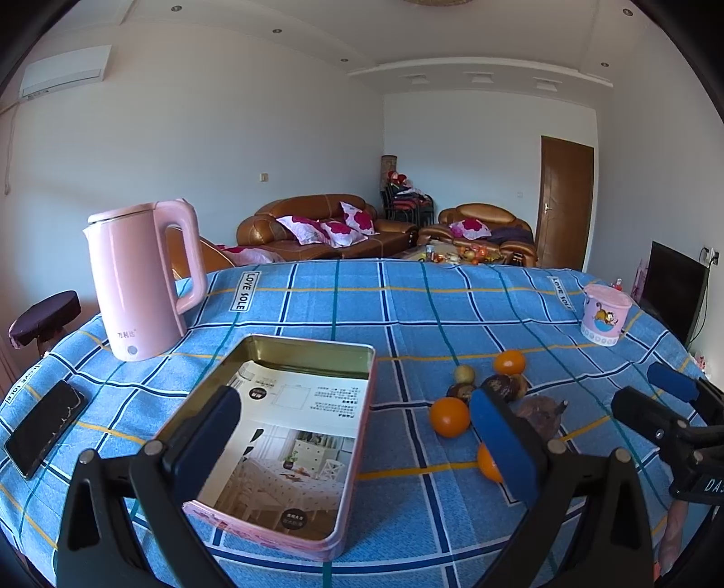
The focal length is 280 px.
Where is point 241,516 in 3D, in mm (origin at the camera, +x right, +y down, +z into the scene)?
(-81, 150, 146)

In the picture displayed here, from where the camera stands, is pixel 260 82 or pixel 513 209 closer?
pixel 260 82

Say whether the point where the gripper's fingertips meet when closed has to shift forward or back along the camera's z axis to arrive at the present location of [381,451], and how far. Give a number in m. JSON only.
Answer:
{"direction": "forward", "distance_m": 0.081}

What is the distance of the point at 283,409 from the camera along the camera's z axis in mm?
256

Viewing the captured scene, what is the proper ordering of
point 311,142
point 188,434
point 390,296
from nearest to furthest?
point 188,434 → point 390,296 → point 311,142

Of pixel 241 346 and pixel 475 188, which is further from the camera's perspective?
pixel 475 188

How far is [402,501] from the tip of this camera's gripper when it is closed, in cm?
11.8

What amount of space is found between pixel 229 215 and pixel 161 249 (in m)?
2.338

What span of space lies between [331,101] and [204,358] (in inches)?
149.89

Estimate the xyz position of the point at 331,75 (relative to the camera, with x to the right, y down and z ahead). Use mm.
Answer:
(-302, -3141, 2715)

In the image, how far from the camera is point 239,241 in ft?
7.874

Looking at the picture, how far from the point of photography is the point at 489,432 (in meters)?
0.086

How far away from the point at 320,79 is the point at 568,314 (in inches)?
148.44

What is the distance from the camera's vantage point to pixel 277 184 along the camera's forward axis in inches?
105.64

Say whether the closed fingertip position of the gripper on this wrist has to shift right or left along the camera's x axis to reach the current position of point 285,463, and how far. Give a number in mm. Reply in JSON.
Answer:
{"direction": "left", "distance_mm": 56}

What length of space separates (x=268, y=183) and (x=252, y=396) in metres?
2.811

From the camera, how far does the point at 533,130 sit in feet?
9.206

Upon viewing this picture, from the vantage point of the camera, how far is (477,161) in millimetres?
3472

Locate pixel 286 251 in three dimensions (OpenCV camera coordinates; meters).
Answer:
(-0.528, -0.452, 2.081)

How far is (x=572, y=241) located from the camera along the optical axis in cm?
313.6

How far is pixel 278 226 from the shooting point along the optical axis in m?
2.364

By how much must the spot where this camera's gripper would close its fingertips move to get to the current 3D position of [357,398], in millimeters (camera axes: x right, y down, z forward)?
(4, 55, 140)

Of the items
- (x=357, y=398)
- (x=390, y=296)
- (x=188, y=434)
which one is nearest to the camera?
(x=188, y=434)

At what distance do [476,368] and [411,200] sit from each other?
3.880 metres

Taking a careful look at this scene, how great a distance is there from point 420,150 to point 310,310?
445.5 centimetres

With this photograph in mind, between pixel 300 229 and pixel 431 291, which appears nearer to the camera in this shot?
pixel 431 291

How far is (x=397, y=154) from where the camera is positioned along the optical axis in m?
4.105
